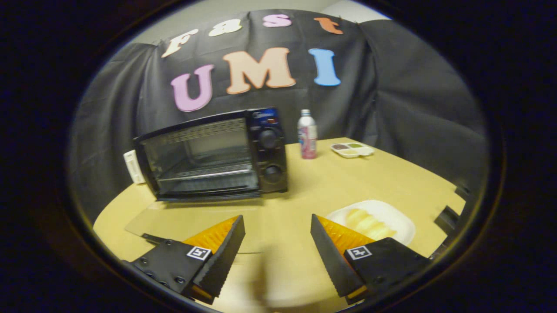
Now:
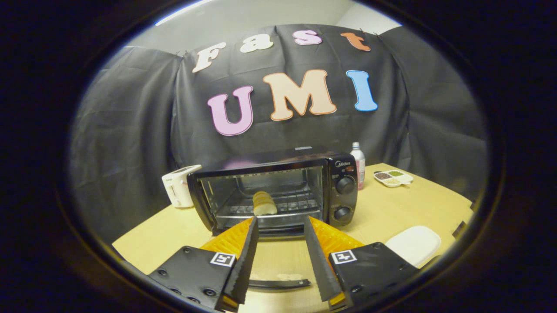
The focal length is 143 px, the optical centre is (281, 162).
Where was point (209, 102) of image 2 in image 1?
[172, 82]
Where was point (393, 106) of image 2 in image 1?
[358, 83]
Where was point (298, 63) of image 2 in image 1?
[262, 42]
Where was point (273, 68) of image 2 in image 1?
[236, 48]
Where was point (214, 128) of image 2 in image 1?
[175, 105]
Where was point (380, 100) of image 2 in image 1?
[344, 77]
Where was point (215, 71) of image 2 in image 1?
[181, 54]
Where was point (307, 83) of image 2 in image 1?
[267, 59]
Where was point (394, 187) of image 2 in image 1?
[351, 157]
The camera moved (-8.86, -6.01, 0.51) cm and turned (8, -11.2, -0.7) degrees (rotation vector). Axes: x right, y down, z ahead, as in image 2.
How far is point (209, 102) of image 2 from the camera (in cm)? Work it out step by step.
Match in image 1: (172, 82)
Lens distortion: too large to triangulate
Depth: about 70.6 cm
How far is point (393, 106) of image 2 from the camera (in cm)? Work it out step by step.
Match in image 1: (358, 83)
Lens distortion: too large to triangulate
Depth: about 61.7 cm
